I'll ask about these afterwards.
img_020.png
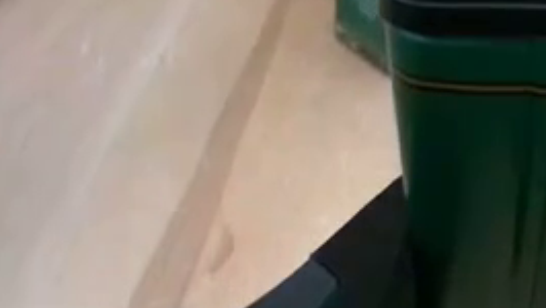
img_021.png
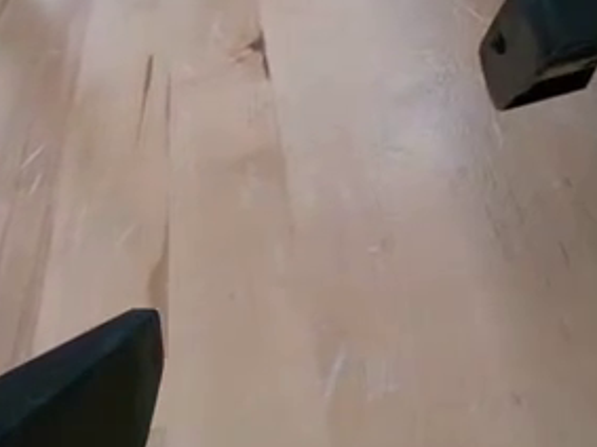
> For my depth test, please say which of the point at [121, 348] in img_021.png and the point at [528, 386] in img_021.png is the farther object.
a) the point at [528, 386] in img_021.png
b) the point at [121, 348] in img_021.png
a
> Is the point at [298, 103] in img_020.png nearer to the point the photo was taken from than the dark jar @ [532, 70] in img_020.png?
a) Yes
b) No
b
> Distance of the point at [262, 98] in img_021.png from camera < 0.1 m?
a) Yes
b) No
b
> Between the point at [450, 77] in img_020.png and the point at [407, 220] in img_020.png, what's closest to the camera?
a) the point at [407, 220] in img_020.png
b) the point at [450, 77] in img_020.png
b
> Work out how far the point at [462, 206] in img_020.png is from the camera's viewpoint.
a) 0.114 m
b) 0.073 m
b
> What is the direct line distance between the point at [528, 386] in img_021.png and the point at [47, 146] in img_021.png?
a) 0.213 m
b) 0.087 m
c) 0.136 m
a
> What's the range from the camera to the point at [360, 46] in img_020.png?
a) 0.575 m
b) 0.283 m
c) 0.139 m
b
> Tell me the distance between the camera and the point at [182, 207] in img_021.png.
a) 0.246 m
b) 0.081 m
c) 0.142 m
a
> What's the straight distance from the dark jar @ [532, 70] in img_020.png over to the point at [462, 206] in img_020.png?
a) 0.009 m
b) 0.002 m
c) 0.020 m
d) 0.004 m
c
